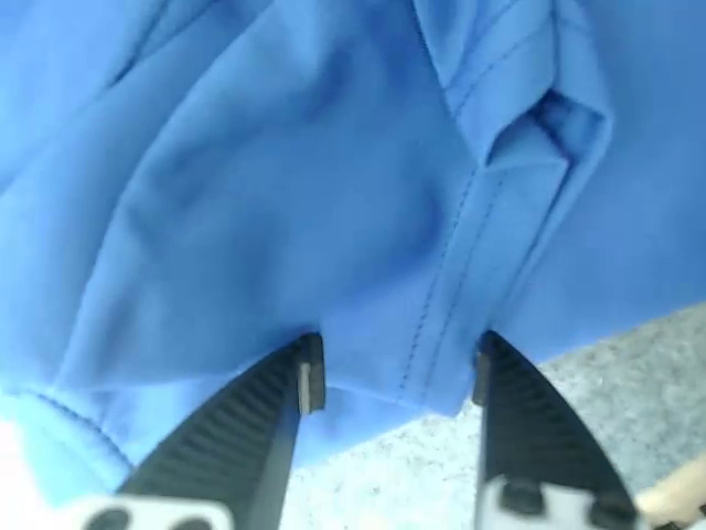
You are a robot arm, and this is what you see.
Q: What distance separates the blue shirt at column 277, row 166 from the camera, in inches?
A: About 4.5 inches.
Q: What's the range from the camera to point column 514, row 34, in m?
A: Close to 0.102 metres.
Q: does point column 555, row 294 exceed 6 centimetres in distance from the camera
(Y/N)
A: Y
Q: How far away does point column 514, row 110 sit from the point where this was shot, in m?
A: Somewhere near 0.104 metres.
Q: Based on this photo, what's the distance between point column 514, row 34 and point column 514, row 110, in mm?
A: They're about 15 millimetres apart.
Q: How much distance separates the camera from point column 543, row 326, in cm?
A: The camera is 12.9 centimetres from point column 543, row 326.
